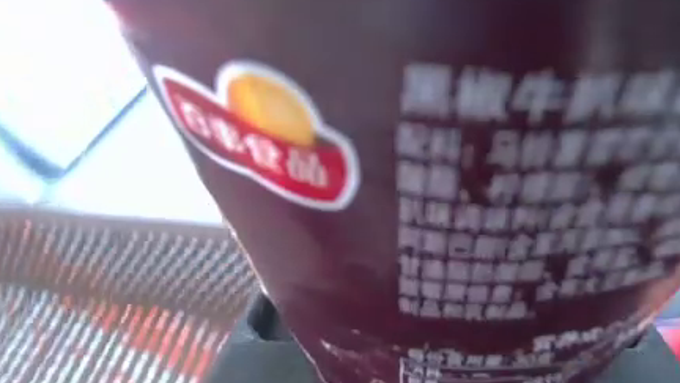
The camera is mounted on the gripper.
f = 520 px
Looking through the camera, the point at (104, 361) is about 357 mm away.
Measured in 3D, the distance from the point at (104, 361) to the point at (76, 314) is 49 mm.
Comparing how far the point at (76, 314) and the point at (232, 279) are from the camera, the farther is the point at (76, 314).
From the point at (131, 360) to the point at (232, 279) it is 105 mm.
